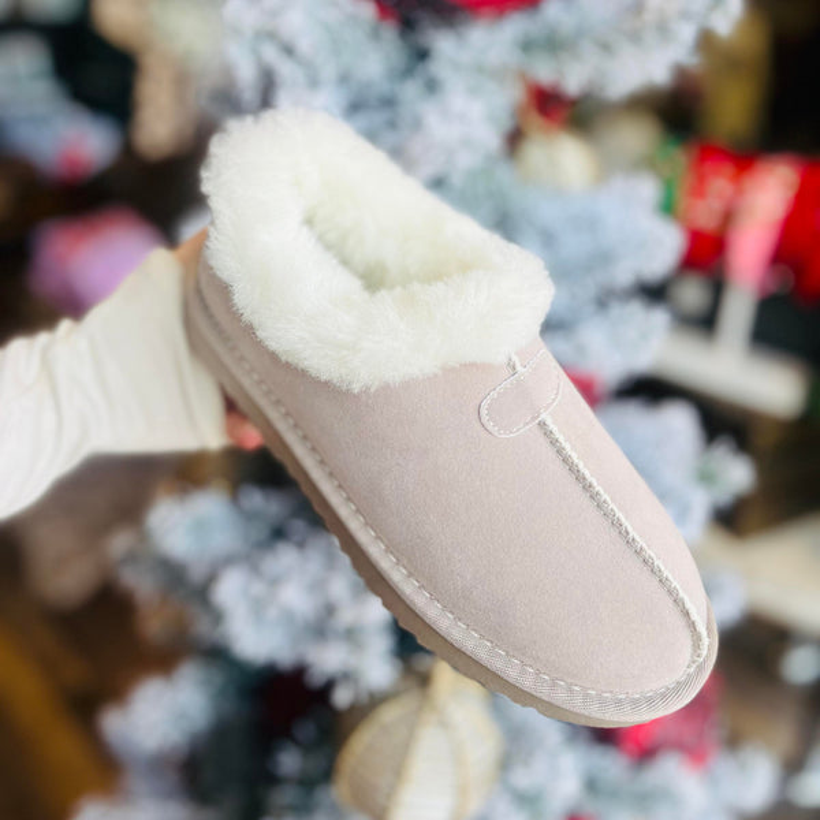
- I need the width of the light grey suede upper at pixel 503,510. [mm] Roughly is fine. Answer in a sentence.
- The real-world width of the light grey suede upper at pixel 503,510 is close to 90 mm.
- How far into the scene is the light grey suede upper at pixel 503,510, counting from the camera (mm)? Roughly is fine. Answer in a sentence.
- The camera depth at the light grey suede upper at pixel 503,510 is 476 mm.
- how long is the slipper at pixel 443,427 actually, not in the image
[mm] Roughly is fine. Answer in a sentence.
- Judging from the image, the slipper at pixel 443,427 is about 267 mm long.
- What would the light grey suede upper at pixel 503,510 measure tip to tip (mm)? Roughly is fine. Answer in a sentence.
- The span of the light grey suede upper at pixel 503,510 along its longest direction is 233 mm.
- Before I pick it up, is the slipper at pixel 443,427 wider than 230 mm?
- no
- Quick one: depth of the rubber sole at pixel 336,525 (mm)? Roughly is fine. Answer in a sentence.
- The depth of the rubber sole at pixel 336,525 is 512 mm.
